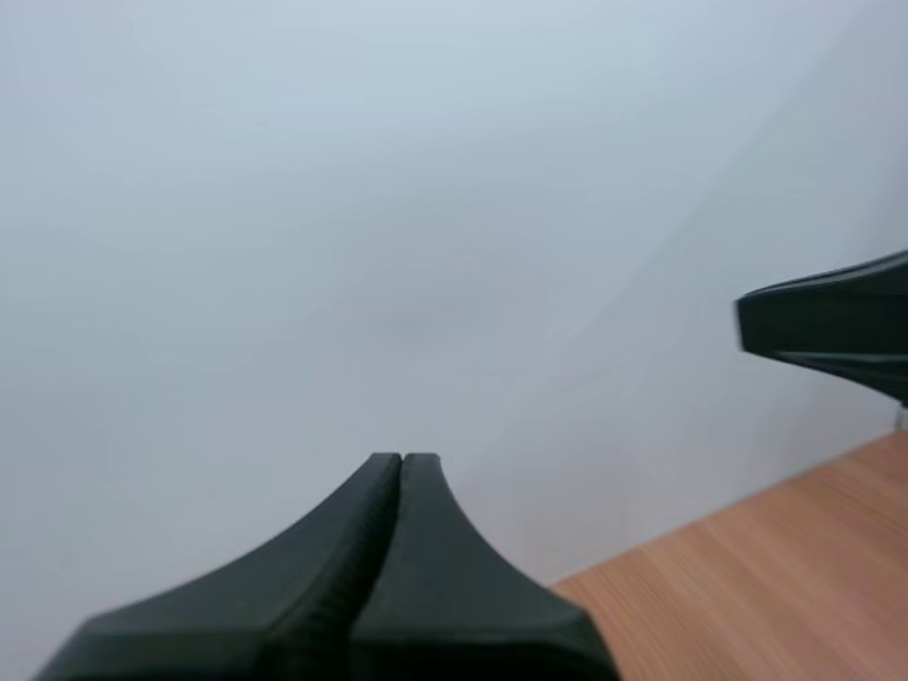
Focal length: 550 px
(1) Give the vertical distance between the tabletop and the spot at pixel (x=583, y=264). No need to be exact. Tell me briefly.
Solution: It's 37 centimetres up.
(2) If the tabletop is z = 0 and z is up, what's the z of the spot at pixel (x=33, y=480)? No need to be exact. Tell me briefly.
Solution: It's 33 centimetres up.
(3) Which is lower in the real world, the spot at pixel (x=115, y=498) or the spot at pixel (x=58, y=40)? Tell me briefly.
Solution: The spot at pixel (x=115, y=498) is lower.
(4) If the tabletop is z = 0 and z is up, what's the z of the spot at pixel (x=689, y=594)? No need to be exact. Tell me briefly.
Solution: It's 0 centimetres up.
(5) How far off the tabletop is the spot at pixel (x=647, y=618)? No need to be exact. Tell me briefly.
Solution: It's 0 centimetres up.
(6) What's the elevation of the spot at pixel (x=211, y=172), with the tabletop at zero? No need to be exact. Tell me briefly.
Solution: Its height is 50 centimetres.
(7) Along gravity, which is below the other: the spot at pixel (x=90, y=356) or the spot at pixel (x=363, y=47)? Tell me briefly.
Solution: The spot at pixel (x=90, y=356) is lower.
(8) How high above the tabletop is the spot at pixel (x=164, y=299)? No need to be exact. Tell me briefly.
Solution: It's 43 centimetres up.
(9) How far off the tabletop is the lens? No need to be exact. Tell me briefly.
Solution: It's 54 centimetres up.
